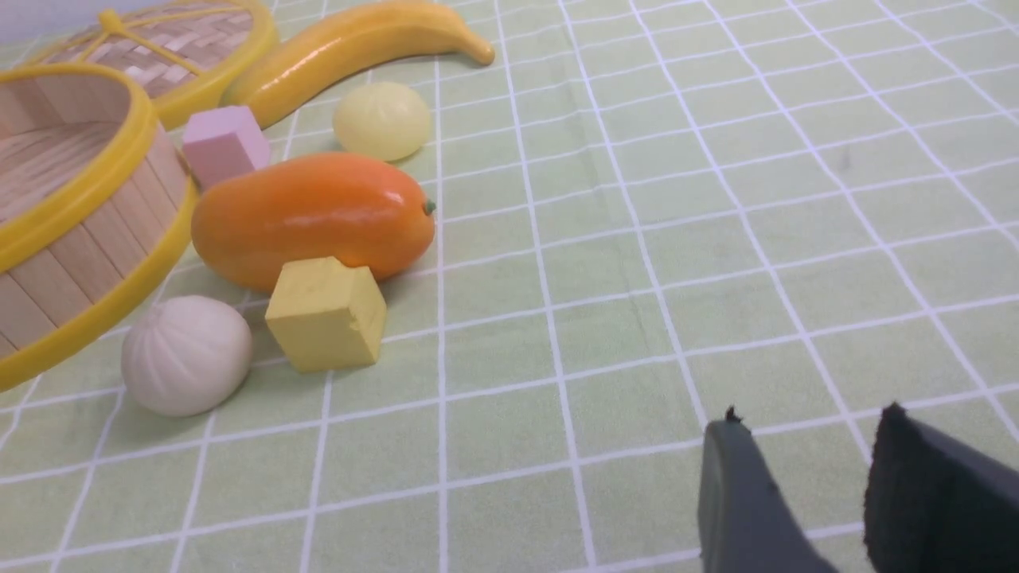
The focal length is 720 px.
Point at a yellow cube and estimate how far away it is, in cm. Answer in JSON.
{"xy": [327, 303], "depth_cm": 30.1}
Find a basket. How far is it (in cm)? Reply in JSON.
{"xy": [97, 184], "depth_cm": 34.8}
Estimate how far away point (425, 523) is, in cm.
26.0
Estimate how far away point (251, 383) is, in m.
0.323
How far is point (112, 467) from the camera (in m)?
0.303
